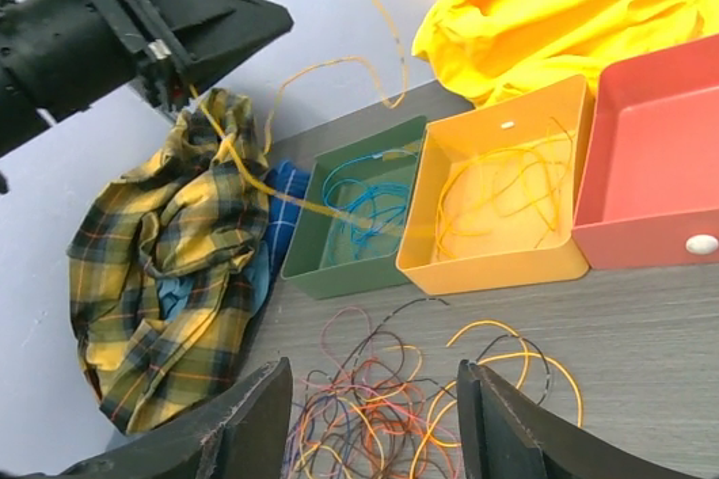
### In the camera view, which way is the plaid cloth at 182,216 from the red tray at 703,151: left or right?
left

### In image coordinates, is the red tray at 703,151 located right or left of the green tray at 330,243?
right

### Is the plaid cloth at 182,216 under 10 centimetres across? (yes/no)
no

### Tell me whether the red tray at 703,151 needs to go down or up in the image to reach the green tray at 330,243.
down

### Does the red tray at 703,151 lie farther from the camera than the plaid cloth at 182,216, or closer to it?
closer

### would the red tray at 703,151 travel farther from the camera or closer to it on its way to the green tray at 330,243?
farther

